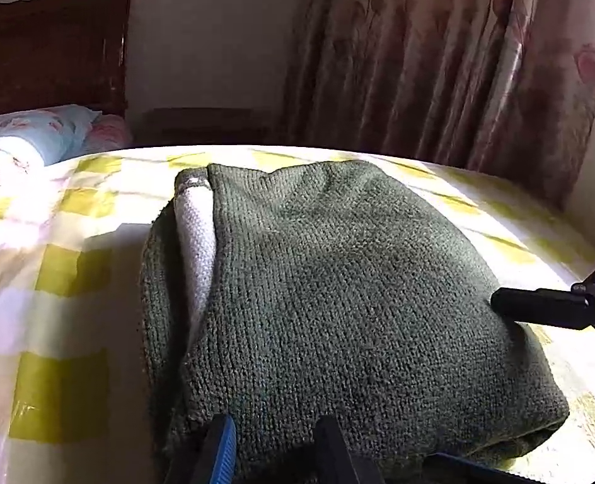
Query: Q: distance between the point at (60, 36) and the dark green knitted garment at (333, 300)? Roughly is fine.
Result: Straight line: 178 cm.
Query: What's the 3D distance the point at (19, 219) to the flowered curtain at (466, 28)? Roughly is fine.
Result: My estimate is 92 cm.
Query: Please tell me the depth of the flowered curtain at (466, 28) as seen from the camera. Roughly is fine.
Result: That's 75 cm.
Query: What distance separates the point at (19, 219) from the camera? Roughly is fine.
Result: 29 cm.
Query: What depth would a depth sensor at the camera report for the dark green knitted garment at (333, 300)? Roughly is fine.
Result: It's roughly 17 cm from the lens.
